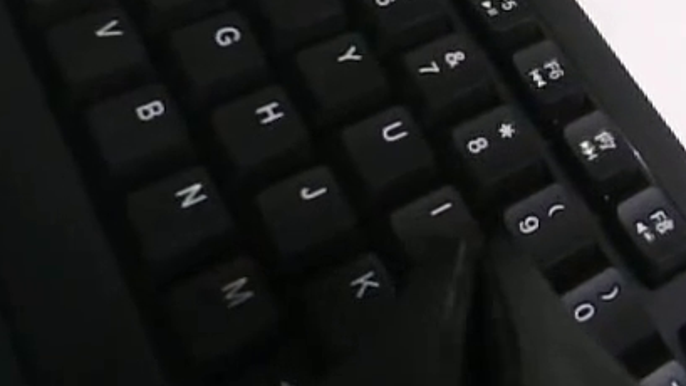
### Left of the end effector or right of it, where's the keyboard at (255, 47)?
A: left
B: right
A

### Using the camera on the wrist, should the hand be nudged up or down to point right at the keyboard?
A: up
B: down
A

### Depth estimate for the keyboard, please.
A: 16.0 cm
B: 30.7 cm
A

